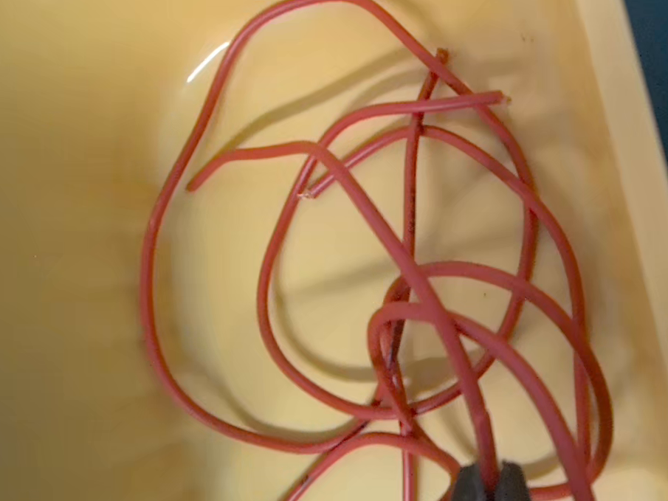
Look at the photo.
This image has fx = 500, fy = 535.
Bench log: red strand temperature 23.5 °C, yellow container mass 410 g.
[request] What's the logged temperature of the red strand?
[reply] 23.5 °C
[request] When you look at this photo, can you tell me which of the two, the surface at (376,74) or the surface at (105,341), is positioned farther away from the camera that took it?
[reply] the surface at (105,341)
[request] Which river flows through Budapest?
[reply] The Danube flows through Budapest.
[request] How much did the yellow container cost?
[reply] Can't tell from the photo
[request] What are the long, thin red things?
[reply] Red wires or cords
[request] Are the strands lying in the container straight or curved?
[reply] Mostly curved and looped
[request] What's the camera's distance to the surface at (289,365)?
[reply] 16.4 centimeters
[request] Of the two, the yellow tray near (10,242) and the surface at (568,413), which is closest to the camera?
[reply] the surface at (568,413)
